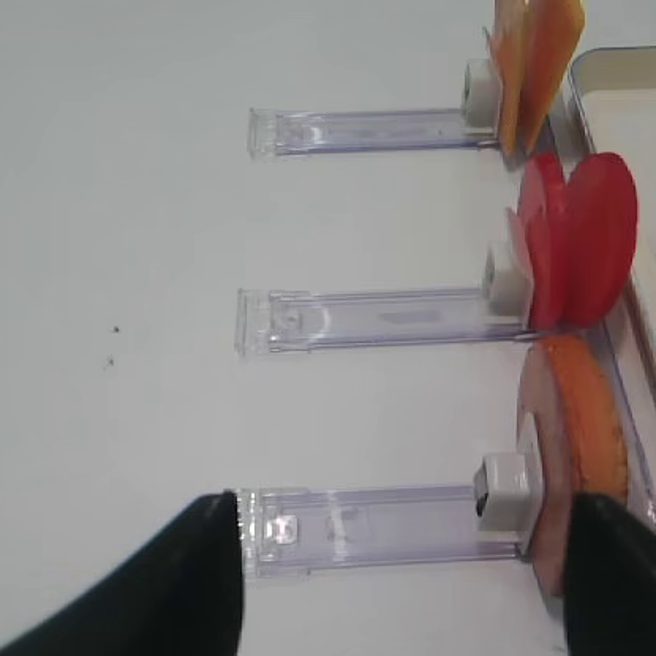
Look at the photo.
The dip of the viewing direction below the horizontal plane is 53°.
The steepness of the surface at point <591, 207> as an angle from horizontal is 53°.
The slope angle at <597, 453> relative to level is 16°.
